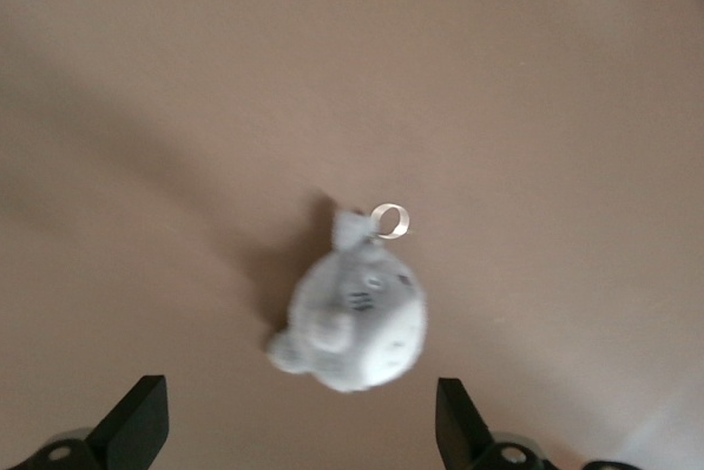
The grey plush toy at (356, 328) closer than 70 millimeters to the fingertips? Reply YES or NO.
NO
